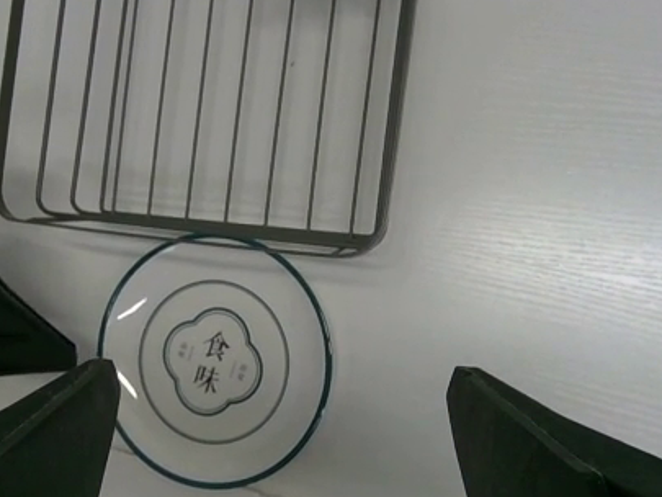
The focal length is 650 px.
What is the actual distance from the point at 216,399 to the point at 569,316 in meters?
0.24

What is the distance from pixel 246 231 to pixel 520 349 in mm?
201

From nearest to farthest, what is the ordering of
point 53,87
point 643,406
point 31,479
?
point 31,479 < point 643,406 < point 53,87

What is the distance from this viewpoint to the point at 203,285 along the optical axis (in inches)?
18.26

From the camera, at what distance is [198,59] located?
478 mm

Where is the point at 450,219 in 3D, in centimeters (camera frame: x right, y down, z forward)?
(7.7, -1.8, 42.7)

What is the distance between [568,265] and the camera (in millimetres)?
408

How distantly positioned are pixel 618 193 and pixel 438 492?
21.9 cm

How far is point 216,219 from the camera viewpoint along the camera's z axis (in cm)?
46.6

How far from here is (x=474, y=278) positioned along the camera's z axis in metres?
0.42

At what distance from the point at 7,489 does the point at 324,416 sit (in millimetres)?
361

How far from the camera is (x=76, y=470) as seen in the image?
0.12 meters

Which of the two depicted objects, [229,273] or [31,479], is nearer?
[31,479]

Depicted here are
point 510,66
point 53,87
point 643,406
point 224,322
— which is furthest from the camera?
point 53,87

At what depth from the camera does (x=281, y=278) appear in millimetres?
450

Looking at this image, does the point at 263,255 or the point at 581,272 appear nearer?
the point at 581,272

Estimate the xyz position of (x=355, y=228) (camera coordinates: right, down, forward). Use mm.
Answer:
(16, -13, 443)

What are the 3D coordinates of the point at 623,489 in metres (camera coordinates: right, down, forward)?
(0.035, 0.029, 0.077)

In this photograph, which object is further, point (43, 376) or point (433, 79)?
point (43, 376)

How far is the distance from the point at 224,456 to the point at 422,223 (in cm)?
21.5

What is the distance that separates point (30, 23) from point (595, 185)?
0.45 meters

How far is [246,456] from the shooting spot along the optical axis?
445 mm

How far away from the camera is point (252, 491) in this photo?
44.2 cm
